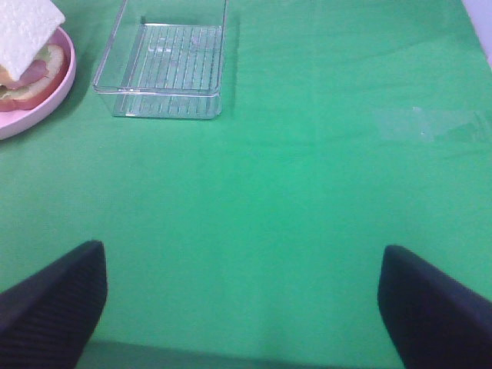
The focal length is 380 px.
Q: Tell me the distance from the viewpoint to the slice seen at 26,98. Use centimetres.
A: 41.8 centimeters.
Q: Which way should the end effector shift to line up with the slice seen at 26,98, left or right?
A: Left.
